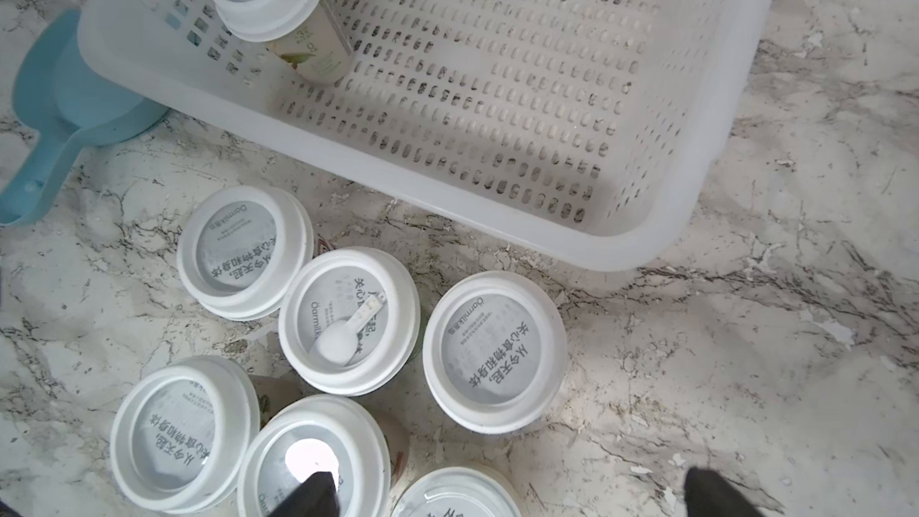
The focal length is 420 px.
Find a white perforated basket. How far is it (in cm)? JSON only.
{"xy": [554, 35], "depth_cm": 31.4}
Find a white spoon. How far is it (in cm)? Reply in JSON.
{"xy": [338, 339], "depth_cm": 21.3}
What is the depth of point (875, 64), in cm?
28.4
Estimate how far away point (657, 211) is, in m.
0.175
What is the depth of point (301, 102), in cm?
32.6
